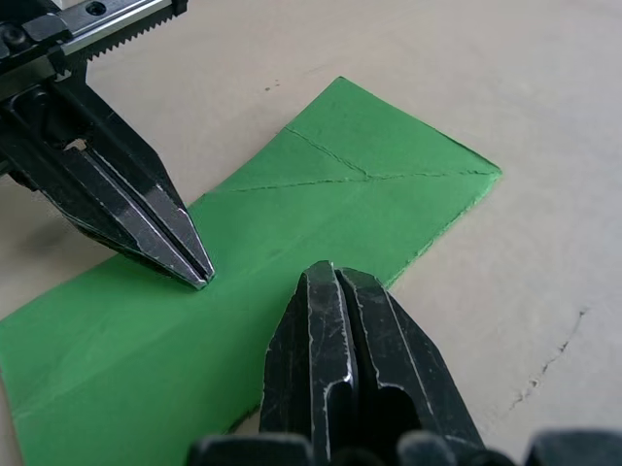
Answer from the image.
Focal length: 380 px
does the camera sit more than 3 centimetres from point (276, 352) yes
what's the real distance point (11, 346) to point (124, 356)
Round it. 4 centimetres
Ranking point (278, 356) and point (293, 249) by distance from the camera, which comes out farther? point (293, 249)
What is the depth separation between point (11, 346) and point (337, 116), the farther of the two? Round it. 3 centimetres
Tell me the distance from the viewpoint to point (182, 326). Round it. 11 centimetres
